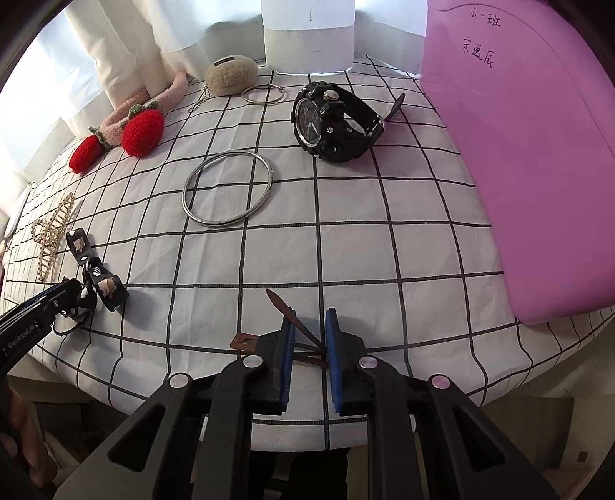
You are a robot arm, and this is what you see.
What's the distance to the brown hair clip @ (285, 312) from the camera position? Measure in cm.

12.3 centimeters.

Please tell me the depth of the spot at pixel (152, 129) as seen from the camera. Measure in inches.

7.0 inches.

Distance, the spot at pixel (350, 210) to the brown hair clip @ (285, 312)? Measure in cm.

7.8 centimeters.

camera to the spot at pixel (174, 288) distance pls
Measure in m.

0.137 meters.

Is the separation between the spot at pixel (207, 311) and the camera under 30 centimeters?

Yes.

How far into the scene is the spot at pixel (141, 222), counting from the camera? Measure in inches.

6.2 inches.

